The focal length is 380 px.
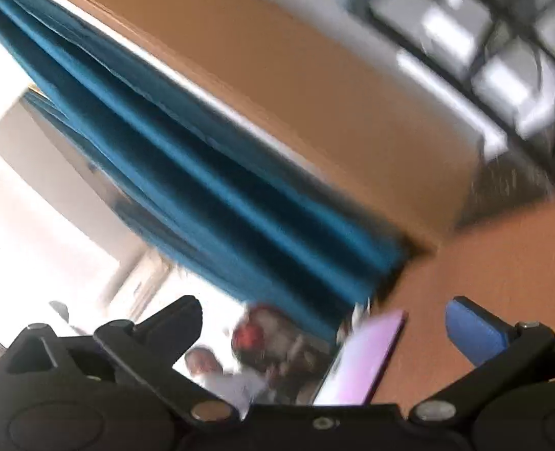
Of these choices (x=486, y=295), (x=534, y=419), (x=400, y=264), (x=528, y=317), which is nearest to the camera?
(x=534, y=419)

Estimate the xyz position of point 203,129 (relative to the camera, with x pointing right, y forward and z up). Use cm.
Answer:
(-19.1, 93.7, 24.1)

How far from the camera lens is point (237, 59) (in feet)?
2.893

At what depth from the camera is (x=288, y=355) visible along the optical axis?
2655 millimetres

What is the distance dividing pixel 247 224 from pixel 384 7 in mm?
833

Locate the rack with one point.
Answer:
(517, 43)

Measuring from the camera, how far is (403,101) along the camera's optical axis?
0.938m

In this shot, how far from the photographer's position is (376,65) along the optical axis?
3.142ft

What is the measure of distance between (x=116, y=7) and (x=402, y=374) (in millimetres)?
1135

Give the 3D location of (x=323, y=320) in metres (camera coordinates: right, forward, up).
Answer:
(0.120, 1.012, -0.259)

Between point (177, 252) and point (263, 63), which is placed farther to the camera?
point (177, 252)

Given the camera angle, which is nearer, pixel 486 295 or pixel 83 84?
pixel 486 295

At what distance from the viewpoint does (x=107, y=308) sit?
3.835 metres

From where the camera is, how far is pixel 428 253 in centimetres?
91.5

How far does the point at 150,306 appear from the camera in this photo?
12.825 ft

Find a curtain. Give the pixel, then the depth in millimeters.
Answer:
(199, 152), 971 millimeters

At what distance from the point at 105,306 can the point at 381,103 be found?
3797mm

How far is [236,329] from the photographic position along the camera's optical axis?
281.4 centimetres

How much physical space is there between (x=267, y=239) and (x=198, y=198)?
0.219 meters
